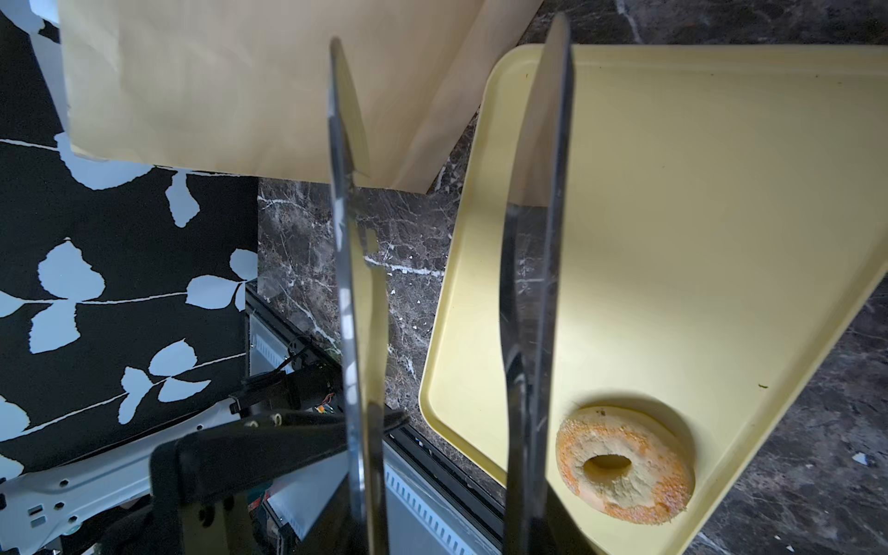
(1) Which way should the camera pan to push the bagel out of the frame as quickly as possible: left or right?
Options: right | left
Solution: left
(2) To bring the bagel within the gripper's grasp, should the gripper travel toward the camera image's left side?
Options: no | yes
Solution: no
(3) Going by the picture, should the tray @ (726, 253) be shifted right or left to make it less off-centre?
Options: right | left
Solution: left
